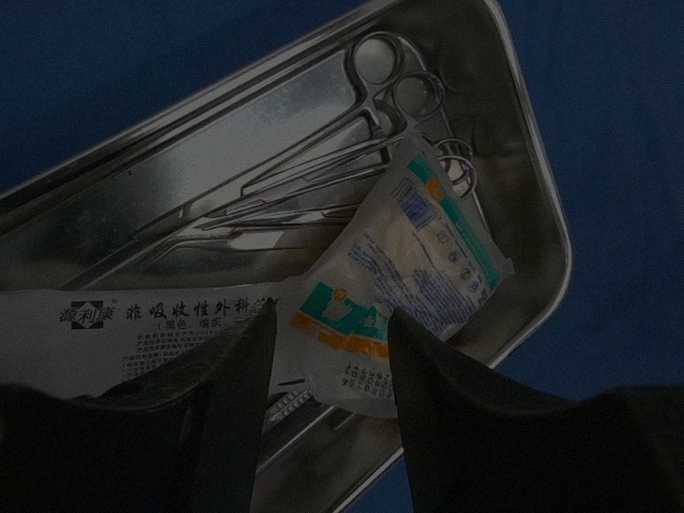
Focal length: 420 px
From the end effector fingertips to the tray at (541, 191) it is 4.7 inches.
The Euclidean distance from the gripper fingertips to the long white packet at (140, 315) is 2.6 inches.
